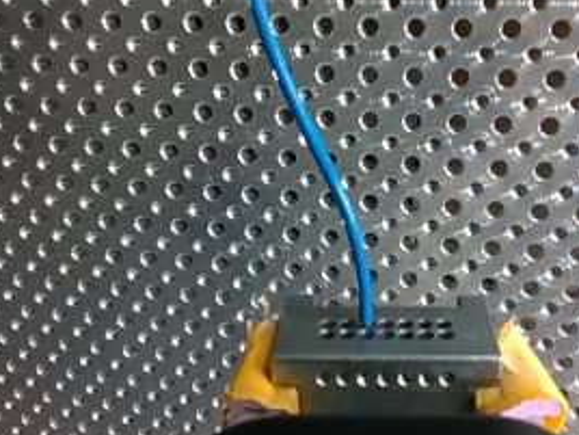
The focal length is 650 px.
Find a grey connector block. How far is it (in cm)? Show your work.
Location: (409, 366)
Endpoints: (273, 356), (497, 356)
Size in the image = 497 − 273 = 224 px
Actual size ≈ 4.3 cm
Depth = focal length × actual size / size in the image = 650 × 4.3 / 224 = 12.5 cm
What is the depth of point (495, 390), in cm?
12.6
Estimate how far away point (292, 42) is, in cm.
28.9
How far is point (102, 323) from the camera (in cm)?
37.3
